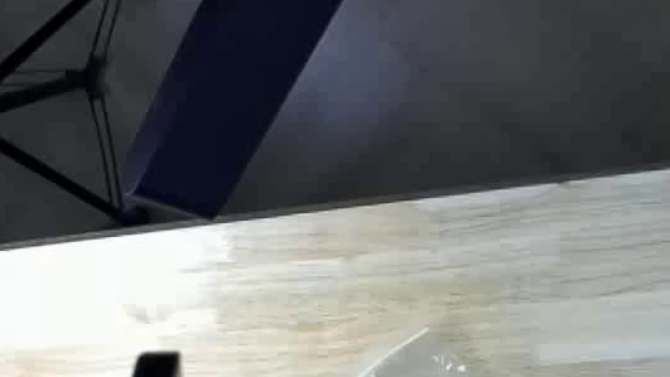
- sensor-to-point at x=387, y=298 distance (centimeters): 70
- the point at x=158, y=33 distance from lens (centimeters): 139
- which nearer the point at x=19, y=27 vs the point at x=658, y=222: point at x=658, y=222
- the point at x=658, y=222 distance from the point at x=429, y=168 (centimeters): 74
- the point at x=19, y=27 / the point at x=549, y=68 distance (centimeters): 80
